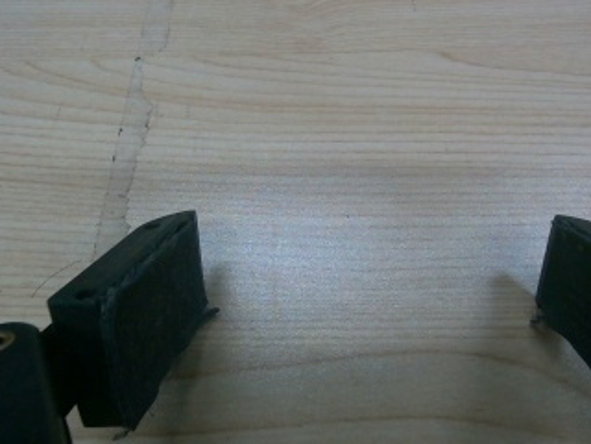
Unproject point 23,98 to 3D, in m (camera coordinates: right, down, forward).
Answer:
(-0.086, -0.039, 0.136)

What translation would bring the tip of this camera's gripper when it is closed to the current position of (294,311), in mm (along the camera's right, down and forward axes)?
(-21, 14, -13)

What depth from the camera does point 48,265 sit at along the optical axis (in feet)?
0.359

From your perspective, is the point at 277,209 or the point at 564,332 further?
the point at 277,209

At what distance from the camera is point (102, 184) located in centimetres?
11.9

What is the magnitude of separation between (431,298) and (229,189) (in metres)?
0.062

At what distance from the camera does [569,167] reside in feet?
0.360

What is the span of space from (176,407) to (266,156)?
0.069 m

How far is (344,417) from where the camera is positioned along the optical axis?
0.287ft

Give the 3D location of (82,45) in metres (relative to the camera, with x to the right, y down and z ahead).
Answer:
(-0.073, -0.061, 0.144)

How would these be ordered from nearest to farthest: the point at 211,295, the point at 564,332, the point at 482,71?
the point at 564,332 < the point at 211,295 < the point at 482,71

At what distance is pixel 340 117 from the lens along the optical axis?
124mm

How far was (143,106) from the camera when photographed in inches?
5.13

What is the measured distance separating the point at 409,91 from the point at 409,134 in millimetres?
17

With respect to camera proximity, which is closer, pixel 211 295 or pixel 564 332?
pixel 564 332

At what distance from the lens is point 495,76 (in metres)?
0.127

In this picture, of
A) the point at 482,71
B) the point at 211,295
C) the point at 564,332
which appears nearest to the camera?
the point at 564,332

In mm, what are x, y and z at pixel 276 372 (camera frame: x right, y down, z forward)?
(-4, 35, 93)

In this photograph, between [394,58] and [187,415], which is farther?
[394,58]

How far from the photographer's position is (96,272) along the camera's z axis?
0.224ft

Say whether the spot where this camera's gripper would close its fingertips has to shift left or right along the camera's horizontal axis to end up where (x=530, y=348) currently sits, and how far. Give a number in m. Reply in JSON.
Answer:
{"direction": "right", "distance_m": 0.035}

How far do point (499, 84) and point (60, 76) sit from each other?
0.473ft

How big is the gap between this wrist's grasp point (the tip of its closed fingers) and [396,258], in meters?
0.011

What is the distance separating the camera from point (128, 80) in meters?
0.135

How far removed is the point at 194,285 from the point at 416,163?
0.070m

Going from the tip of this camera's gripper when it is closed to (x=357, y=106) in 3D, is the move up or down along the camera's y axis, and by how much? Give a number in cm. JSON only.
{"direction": "up", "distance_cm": 4.4}

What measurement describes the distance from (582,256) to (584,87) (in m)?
0.082
